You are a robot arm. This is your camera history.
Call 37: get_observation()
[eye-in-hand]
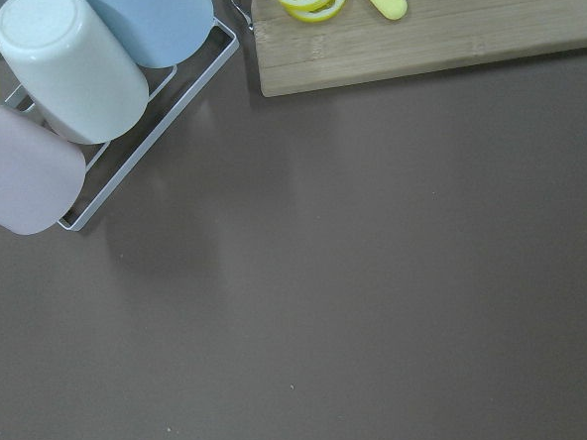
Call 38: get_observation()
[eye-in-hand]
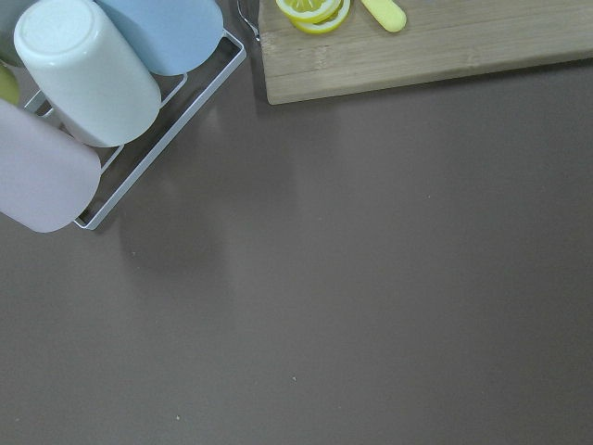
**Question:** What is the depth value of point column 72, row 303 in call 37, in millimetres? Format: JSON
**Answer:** {"value_mm": 407}

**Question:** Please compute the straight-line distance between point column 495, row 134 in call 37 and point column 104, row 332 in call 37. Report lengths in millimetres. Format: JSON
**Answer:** {"value_mm": 376}

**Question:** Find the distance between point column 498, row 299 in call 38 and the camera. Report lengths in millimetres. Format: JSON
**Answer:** {"value_mm": 372}

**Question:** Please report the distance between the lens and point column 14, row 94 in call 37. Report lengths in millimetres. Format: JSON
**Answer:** {"value_mm": 432}

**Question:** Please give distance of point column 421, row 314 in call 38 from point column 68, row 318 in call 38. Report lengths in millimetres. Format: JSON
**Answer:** {"value_mm": 322}

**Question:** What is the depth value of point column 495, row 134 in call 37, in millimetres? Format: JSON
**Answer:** {"value_mm": 391}

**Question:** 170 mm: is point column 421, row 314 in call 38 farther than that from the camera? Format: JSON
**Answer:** {"value": true}

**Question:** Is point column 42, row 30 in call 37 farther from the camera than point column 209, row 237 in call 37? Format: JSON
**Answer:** {"value": false}

